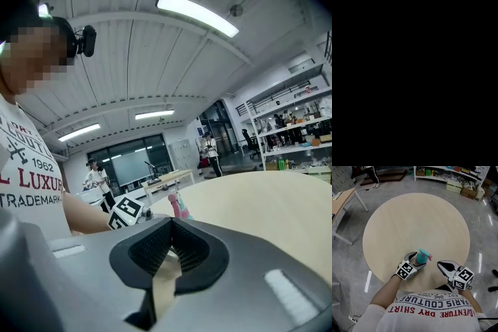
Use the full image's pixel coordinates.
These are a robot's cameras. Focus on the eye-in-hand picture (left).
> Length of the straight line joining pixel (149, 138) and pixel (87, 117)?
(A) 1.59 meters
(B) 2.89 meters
(B) 2.89 meters
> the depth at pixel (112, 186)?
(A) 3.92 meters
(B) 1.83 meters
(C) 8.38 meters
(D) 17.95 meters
(A) 3.92 meters
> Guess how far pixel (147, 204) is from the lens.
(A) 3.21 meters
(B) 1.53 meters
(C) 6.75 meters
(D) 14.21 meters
(A) 3.21 meters
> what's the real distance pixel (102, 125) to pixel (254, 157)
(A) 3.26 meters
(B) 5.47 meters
(B) 5.47 meters
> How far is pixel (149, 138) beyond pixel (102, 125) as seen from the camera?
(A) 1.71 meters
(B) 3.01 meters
(A) 1.71 meters
